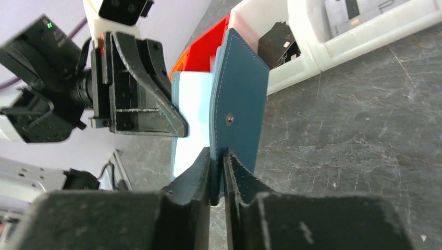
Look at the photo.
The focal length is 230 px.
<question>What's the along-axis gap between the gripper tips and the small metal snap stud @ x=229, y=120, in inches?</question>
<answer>0.3</answer>
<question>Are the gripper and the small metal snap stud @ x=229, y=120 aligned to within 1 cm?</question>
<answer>no</answer>
